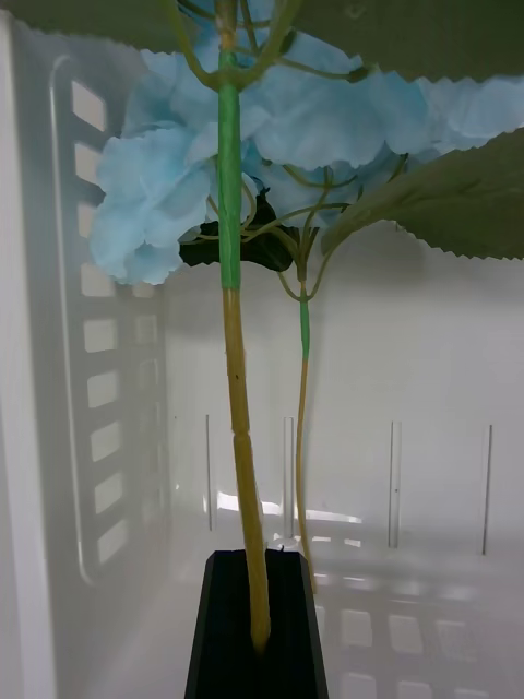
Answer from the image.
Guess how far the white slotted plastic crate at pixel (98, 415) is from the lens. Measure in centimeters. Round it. 20cm
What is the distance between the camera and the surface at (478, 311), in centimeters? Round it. 23cm
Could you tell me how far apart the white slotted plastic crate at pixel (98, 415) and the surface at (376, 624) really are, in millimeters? 184mm
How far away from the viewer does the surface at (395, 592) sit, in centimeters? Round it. 24cm
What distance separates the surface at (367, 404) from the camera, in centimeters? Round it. 24cm
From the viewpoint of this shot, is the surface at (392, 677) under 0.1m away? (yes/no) No
